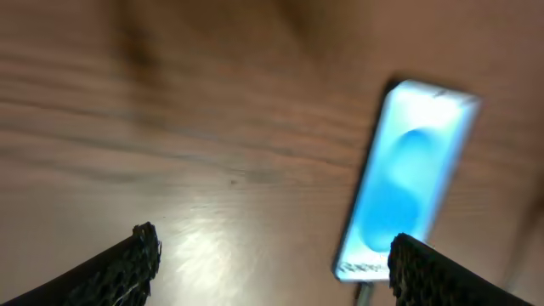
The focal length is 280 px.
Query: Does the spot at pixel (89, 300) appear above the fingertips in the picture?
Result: no
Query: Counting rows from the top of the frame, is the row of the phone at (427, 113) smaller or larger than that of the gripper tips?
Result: smaller
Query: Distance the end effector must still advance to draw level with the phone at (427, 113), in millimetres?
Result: 118 millimetres
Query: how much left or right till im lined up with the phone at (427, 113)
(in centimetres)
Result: right by 11.0 centimetres
